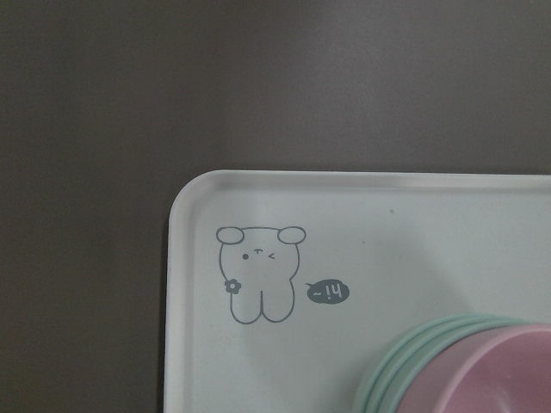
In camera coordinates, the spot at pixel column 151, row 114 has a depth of 0.272 metres.
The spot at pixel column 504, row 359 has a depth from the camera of 0.219 metres.
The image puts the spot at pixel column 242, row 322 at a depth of 0.255 metres.
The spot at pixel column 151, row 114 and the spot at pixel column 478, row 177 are 0.234 metres apart.
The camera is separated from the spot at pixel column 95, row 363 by 0.242 metres.
